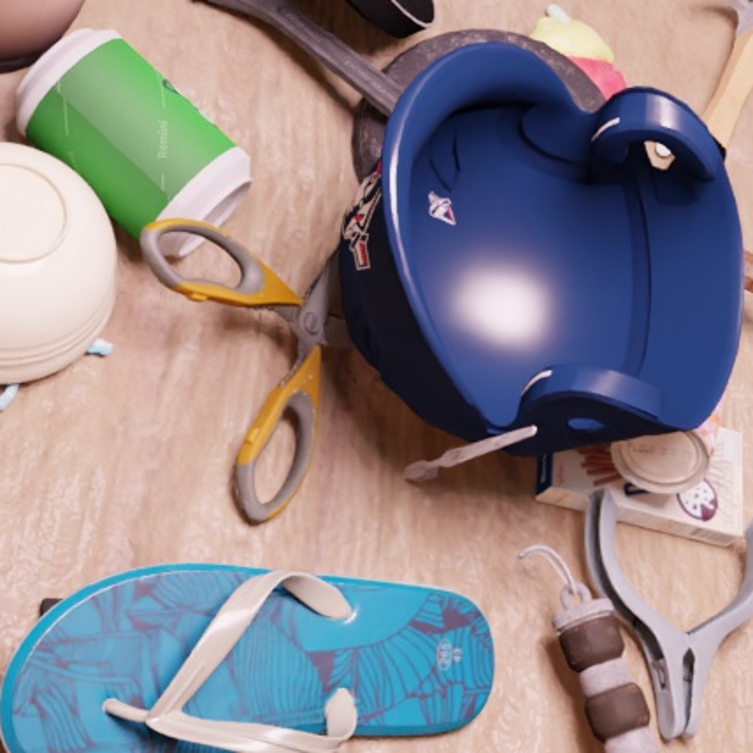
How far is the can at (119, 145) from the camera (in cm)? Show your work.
Edge pixels: (43, 55), (223, 224)
Actual size ~ 15.6 cm
Apparent size = sqrt((223 - 43)**2 + (224 - 55)**2) = 247 px
Focal length ~ 1610 px
Depth = focal length * actual size / apparent size = 1610 * 15.6 / 247 = 101.7 cm
